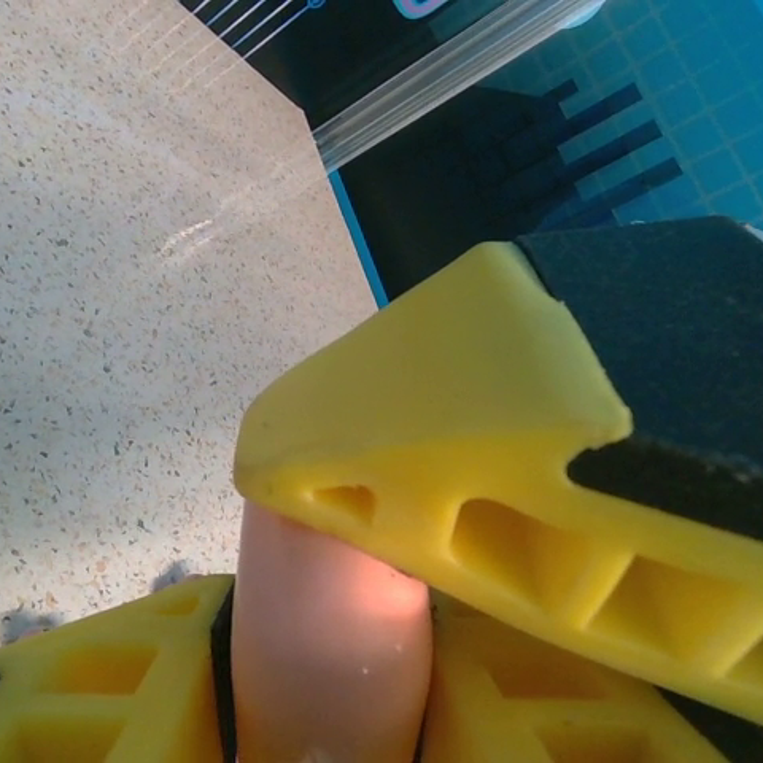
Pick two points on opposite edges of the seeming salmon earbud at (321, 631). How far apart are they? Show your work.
Physical size ≈ 2.1 cm
Edge pixels: (232, 631), (431, 631)
Size in pixels = 431 - 232 = 199 px
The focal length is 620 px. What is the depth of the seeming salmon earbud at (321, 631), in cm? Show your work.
Distance from the camera = focal length × physical size / size in pixels = 620 × 2.1 / 199 = 6.5 cm
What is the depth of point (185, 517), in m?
0.270
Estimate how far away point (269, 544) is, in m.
0.065
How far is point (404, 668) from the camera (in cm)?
6.3
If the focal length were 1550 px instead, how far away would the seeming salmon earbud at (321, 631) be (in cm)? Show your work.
Distance from the camera = focal length × physical size / size in pixels = 1550 × 2.1 / 199 = 16.4 cm
